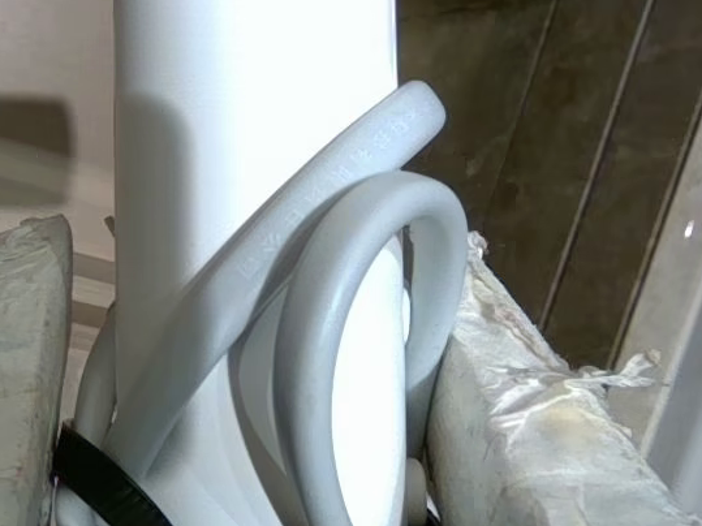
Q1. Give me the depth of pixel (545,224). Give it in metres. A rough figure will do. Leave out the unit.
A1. 0.57

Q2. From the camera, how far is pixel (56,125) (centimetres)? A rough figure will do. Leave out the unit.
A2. 62

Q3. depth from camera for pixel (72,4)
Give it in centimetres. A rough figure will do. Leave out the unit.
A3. 61

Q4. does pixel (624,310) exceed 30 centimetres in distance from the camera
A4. Yes

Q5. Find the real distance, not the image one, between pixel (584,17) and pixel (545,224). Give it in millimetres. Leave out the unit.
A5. 139

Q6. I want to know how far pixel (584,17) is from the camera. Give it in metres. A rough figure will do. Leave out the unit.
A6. 0.59

